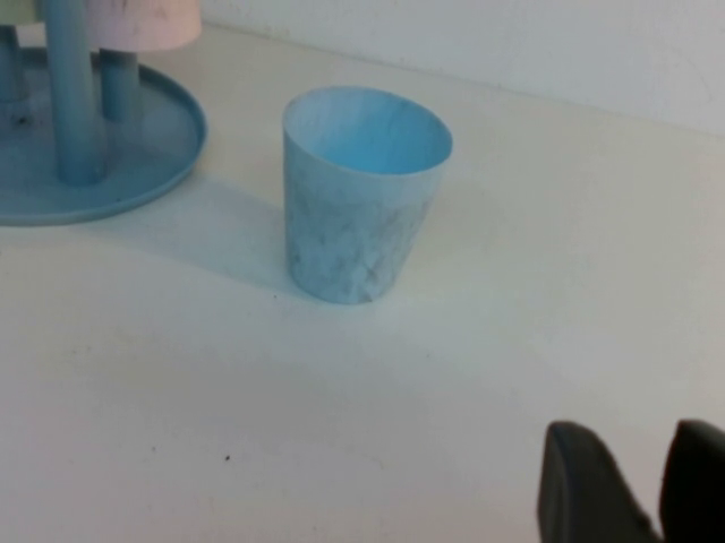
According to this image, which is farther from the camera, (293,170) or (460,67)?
(460,67)

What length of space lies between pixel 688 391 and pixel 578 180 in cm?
19.5

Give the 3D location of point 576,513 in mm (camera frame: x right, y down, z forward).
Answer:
(28, 29, 89)

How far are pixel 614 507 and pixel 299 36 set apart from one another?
1.844 feet

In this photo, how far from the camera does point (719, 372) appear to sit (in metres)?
0.372

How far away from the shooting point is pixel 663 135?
23.08 inches

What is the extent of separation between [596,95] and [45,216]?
1.509 ft

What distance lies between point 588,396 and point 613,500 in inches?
10.36

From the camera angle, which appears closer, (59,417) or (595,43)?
(59,417)

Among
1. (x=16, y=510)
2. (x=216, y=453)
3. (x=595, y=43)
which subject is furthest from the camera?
(x=595, y=43)

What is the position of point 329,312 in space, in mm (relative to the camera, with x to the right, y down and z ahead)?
(-16, 14, 350)

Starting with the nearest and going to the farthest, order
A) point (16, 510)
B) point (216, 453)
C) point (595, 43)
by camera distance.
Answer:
point (16, 510), point (216, 453), point (595, 43)

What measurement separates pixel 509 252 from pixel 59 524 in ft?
0.928

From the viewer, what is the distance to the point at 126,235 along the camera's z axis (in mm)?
364

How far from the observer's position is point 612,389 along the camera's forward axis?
347 mm

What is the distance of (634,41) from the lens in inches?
22.37

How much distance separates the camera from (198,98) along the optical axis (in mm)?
493

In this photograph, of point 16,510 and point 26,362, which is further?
point 26,362

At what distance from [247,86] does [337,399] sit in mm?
296

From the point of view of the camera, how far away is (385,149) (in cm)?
36.1

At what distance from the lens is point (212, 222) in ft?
1.268

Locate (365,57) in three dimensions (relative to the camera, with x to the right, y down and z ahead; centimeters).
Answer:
(0.4, -19.9, 59.7)

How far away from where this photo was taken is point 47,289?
1.068ft
